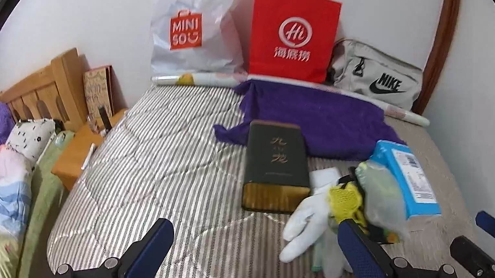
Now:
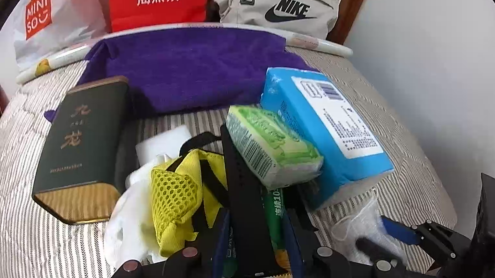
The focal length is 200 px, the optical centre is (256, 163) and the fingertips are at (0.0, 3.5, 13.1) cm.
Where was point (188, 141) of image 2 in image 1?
[341, 178]
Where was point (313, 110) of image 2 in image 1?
[402, 172]
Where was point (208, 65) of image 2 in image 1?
[332, 124]
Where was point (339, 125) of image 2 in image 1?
[414, 183]
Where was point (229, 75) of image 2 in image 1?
[350, 137]
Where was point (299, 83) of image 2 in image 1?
[395, 153]
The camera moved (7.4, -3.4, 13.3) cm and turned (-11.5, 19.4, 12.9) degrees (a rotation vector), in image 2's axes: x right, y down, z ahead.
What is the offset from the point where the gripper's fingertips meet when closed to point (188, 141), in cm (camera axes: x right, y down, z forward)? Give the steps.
Match in image 1: (341, 178)
Lens distortion: too large to triangulate
Depth by eye ≈ 14.4 cm
Right of the camera ≈ -5.1 cm
Down from the camera ≈ -1.7 cm
From the fingertips = (right, down, depth) − fingertips = (-5.1, -1.7, 14.4) − (0.0, 3.5, 13.1) = (-5.1, -5.2, 1.3) cm
Would closing now pinch that exact spot? no
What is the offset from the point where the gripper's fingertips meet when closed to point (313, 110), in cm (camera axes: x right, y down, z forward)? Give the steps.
Match in image 1: (402, 172)
Lens distortion: too large to triangulate
Depth by eye ≈ 17.9 cm
Right of the camera ≈ 5.4 cm
Down from the camera ≈ -5.0 cm
From the fingertips = (right, down, depth) − fingertips = (5.4, -5.0, 17.9) − (0.0, 3.5, 13.1) = (5.4, -8.5, 4.8) cm
Would closing now pinch that exact spot? no
